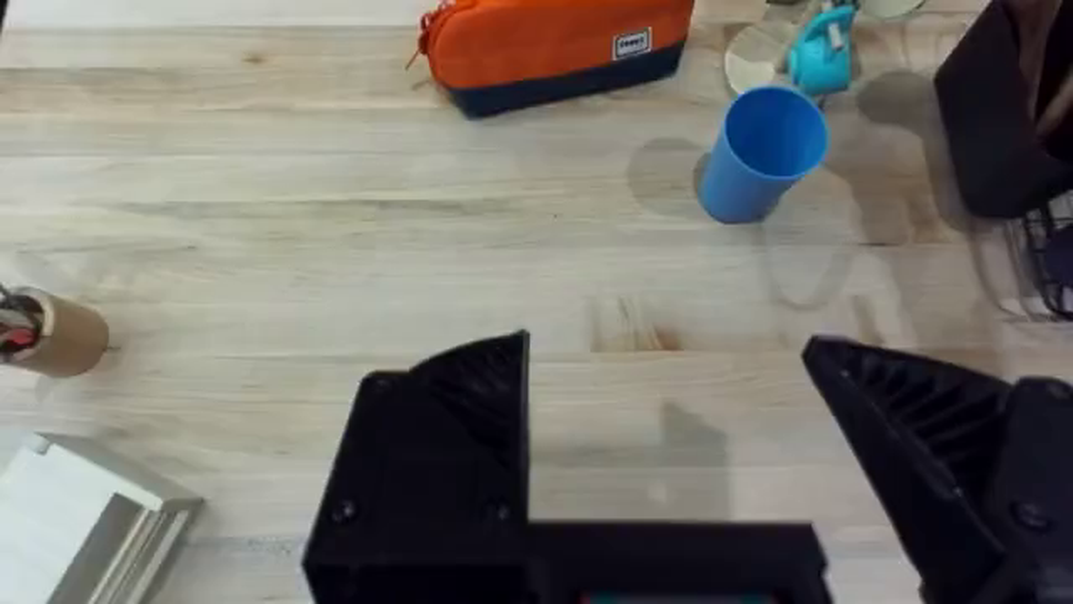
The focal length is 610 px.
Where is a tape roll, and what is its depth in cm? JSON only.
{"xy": [49, 333], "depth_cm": 45.7}
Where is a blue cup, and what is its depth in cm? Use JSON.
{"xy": [763, 155], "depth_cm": 50.6}
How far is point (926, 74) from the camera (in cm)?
57.4
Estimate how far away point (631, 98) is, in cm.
56.5
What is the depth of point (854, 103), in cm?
56.4
